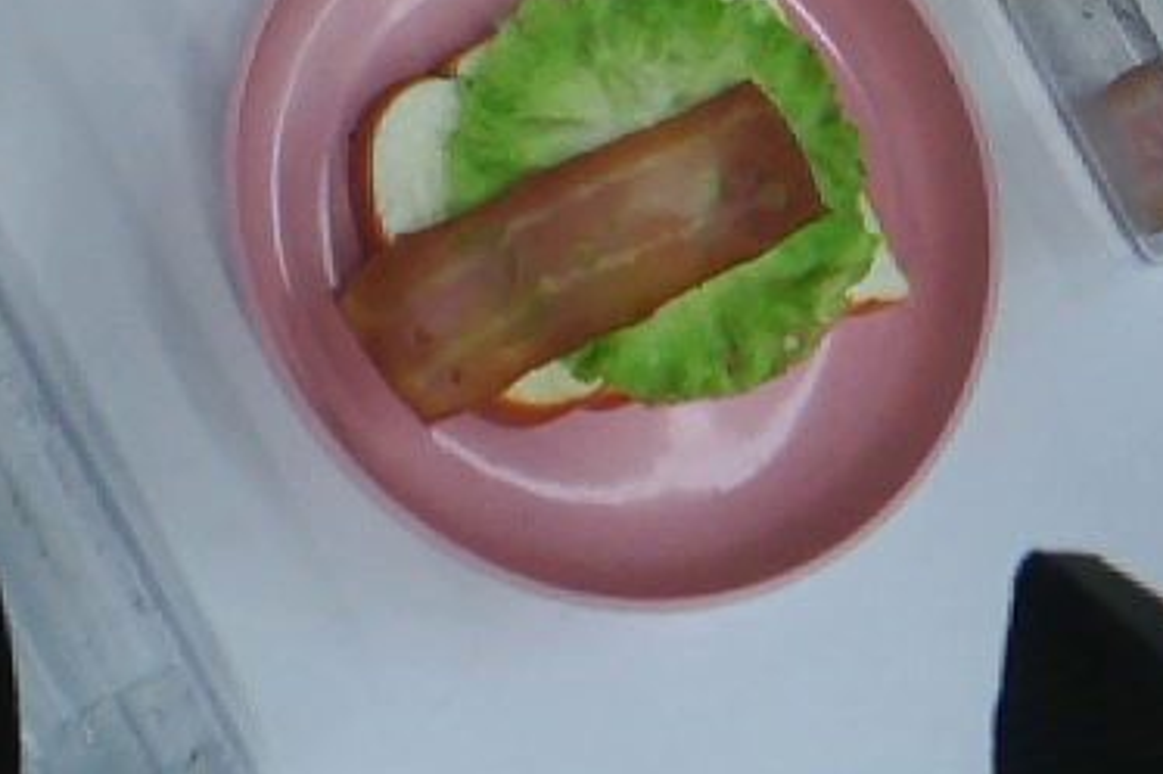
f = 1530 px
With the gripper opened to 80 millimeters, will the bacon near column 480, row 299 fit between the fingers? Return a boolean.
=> True
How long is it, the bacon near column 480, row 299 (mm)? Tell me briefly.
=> Probably 122 millimeters.
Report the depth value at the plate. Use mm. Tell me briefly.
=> Looks like 404 millimeters.
